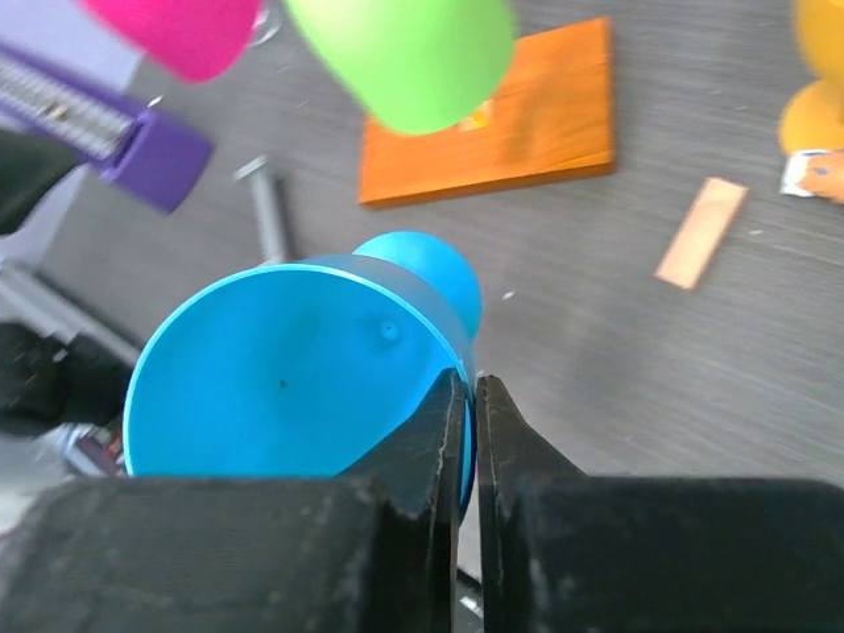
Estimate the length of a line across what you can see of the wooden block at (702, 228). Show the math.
True span ≈ 7.5 cm
Opposite edges: (672, 283), (728, 183)
Apparent span = √((728 − 672)² + (283 − 183)²) = 115 px
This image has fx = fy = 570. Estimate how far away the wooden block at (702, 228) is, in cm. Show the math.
Depth = focal length × true span ÷ apparent span = 570 × 7.5 ÷ 115 = 37.2 cm
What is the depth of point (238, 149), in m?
0.586
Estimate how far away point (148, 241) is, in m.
0.615
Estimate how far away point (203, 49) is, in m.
0.330
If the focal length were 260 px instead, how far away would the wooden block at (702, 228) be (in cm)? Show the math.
Depth = focal length × true span ÷ apparent span = 260 × 7.5 ÷ 115 = 17.0 cm
